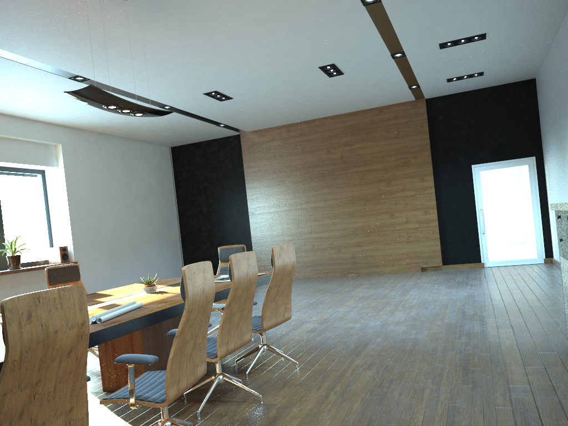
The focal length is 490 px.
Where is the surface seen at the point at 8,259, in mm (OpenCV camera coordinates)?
(-4713, 403, 8392)

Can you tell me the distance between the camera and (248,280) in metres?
3.68

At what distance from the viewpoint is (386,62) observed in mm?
7801

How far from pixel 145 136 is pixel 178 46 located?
541 cm

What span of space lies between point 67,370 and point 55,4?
4199 mm

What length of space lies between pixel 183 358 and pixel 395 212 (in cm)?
871

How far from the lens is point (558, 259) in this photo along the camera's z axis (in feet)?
30.5

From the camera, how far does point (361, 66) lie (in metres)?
7.89

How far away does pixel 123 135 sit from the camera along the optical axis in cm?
1100

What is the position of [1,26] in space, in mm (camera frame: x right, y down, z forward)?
(-2988, -2218, 5205)

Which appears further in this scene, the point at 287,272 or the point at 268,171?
the point at 268,171

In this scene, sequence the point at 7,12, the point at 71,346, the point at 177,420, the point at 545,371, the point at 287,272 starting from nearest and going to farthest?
1. the point at 71,346
2. the point at 177,420
3. the point at 545,371
4. the point at 287,272
5. the point at 7,12

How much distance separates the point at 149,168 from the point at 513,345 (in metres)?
9.72

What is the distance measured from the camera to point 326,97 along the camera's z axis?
9603 millimetres

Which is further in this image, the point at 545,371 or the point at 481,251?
the point at 481,251

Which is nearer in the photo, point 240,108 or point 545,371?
point 545,371

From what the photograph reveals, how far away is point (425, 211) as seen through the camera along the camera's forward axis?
10620 millimetres

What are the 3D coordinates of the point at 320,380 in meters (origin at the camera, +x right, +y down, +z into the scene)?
(0.30, 1.18, 4.02)

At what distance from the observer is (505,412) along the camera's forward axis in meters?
3.01

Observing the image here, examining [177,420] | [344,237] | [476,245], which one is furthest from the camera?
[344,237]

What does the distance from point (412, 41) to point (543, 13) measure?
1.68 metres

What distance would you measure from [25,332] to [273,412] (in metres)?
1.99

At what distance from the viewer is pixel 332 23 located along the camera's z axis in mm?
6058
